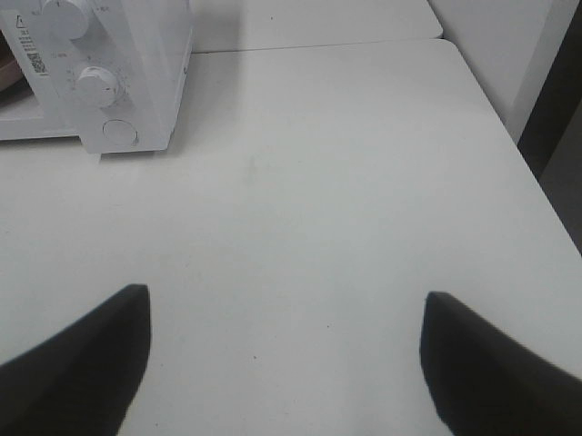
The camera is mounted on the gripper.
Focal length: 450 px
**Question:** Which of the surface at [57, 352] and the surface at [152, 104] is at the greater distance from the camera?
**Answer:** the surface at [152, 104]

**Question:** What's the camera's distance to the surface at [487, 242]?
**Answer:** 43.7 cm

**Question:** What is the Euclidean distance between the surface at [487, 242] and the surface at [76, 301]?
**Answer:** 38.5 cm

